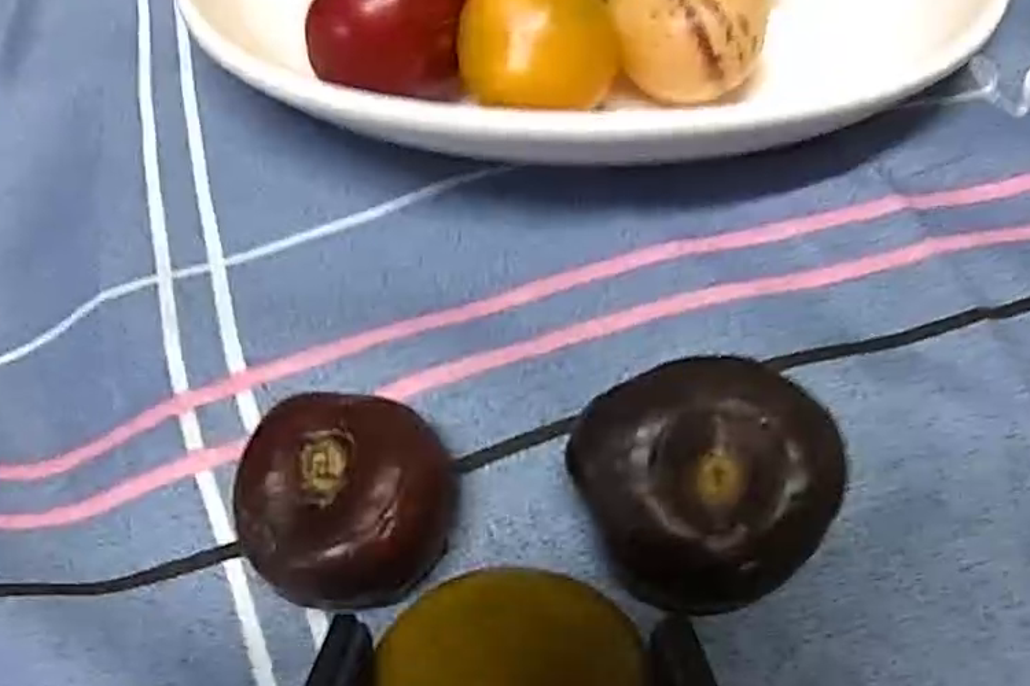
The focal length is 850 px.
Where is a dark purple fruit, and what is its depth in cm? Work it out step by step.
Position in the image: (709, 474)
Opposite edges: (599, 533), (834, 423)
Apparent size = √((834 − 599)² + (533 − 423)²) = 259 px
Physical size ≈ 4.6 cm
Depth = focal length × physical size ÷ apparent size = 850 × 4.6 ÷ 259 = 15.1 cm
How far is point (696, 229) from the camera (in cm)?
18.6
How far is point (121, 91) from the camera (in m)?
0.230
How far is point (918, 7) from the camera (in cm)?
20.4
